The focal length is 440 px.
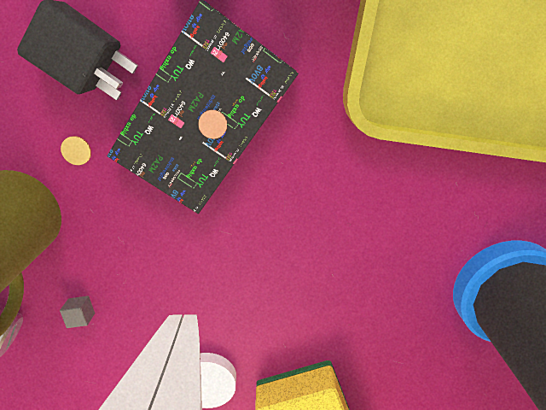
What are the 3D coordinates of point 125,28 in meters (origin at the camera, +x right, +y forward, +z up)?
(-0.099, 0.295, 0.119)

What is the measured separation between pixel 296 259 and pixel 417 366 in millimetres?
160

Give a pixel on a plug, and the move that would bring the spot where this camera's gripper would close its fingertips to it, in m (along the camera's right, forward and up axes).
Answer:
(72,49), offset (-0.097, 0.143, 0.129)

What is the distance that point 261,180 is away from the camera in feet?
1.100

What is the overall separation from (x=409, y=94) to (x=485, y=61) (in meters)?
0.054

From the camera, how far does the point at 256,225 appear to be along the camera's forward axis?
13.75 inches

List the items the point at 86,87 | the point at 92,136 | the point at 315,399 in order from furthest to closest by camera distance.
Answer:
the point at 315,399 > the point at 92,136 > the point at 86,87

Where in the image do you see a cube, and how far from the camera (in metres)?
[77,312], 0.356 metres

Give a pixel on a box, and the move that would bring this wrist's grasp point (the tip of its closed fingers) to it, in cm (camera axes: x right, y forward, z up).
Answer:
(192, 90), offset (-2.8, 16.2, 10.9)

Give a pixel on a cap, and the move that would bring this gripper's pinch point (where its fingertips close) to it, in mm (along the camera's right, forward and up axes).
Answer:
(217, 380), offset (-25, 266, -124)

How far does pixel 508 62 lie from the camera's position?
302 millimetres

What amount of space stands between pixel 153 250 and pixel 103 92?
0.128 m

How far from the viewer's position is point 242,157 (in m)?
0.329

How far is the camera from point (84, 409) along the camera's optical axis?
41.9 cm

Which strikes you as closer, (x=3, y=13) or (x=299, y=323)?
(x=3, y=13)

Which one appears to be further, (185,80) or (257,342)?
(257,342)

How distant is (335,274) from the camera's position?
1.203 feet

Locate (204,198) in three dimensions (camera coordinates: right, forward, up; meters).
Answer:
(-0.050, 0.316, 0.005)

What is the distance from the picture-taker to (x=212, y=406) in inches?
15.86

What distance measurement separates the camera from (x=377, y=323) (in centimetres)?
38.5

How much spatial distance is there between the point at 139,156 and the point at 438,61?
21.8 cm

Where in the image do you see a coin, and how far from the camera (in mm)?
(212, 124), 294 mm
